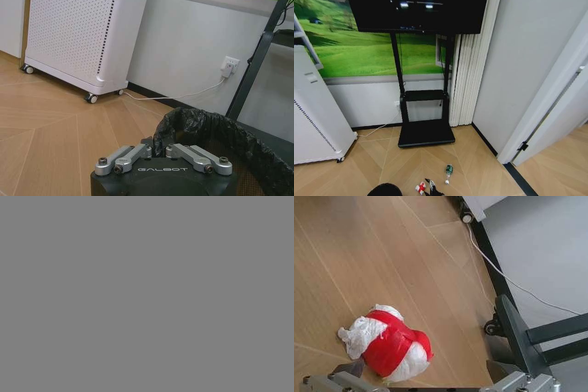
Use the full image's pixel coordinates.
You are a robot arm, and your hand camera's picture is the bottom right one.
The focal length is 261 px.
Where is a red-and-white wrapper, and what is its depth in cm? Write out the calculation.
Pixel: (386, 343)
Edge pixels: (356, 319), (420, 373)
Size in the image = sqrt((420 - 356)**2 + (373 - 319)**2) = 84 px
Real size ~ 7.7 cm
Depth = focal length * real size / size in the image = 261 * 7.7 / 84 = 23.9 cm
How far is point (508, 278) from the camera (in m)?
1.115
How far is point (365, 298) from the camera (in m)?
0.300
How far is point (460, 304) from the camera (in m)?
0.614
